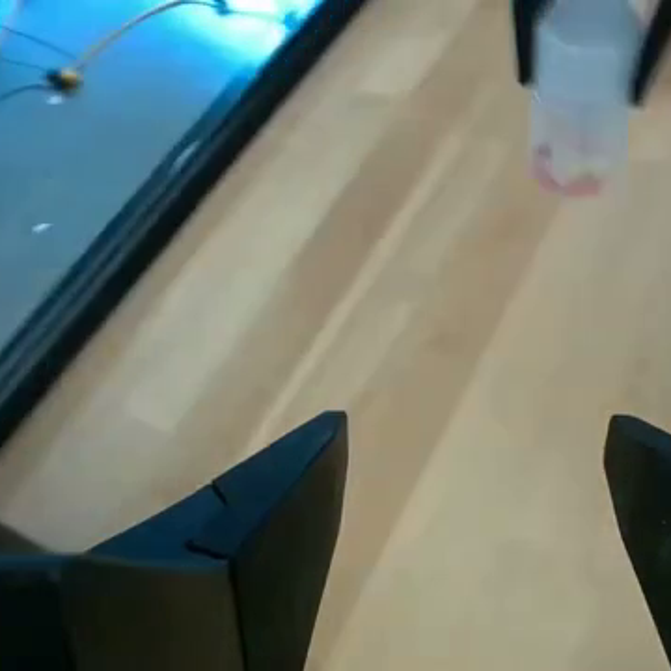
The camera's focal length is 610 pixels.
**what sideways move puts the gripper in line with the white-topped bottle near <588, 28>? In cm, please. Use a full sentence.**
With respect to the gripper tips, the lateral displacement of the white-topped bottle near <588, 28> is 4.0 cm right.

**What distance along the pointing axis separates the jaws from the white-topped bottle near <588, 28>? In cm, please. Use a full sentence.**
Counting only the direction the gripper points, the white-topped bottle near <588, 28> is ahead of the jaw tips by 11.1 cm.

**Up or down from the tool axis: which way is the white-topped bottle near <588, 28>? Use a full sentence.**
In the gripper frame, pointing straight at the white-topped bottle near <588, 28> requires the gripper to move up.

